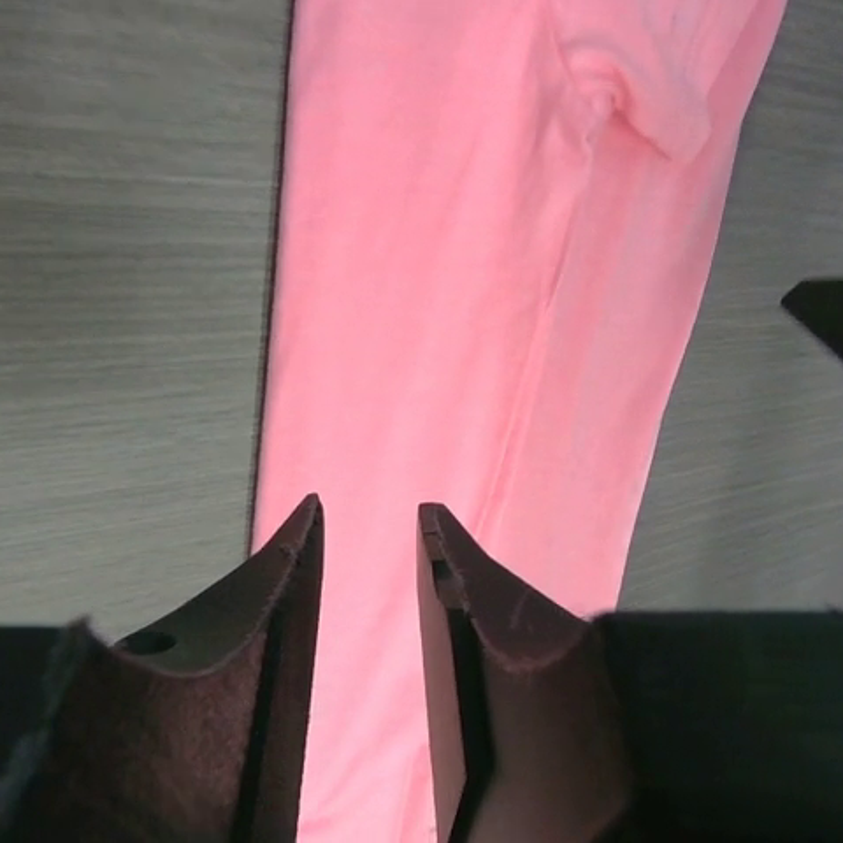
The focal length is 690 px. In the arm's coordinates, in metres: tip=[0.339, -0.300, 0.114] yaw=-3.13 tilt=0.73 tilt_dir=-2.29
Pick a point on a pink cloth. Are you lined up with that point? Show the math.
Pink cloth: at (511, 165)
Where the gripper would land if it went straight down: (223, 392)
Error right in the image ≈ 0.113 m
Error up in the image ≈ 0.070 m
Image right, in the arm's axes = (cos(yaw), sin(yaw)) = (cos(-3.13), sin(-3.13)) = (-1.000, -0.012)
Image up, in the arm's axes = (-sin(yaw), cos(yaw)) = (0.012, -1.000)
Move = error right · image right + error up · image up = 0.113 · (-1.000, -0.012) + 0.070 · (0.012, -1.000) = (-0.112, -0.071) m
New position = tip + move = (0.339, -0.300) + (-0.112, -0.071) = (0.227, -0.371) m
Length of the move = √((-0.112)² + (-0.071)²) = 0.133 m
Lined up (within 0.02 m)? 0.133 ≥ 0.02, so no
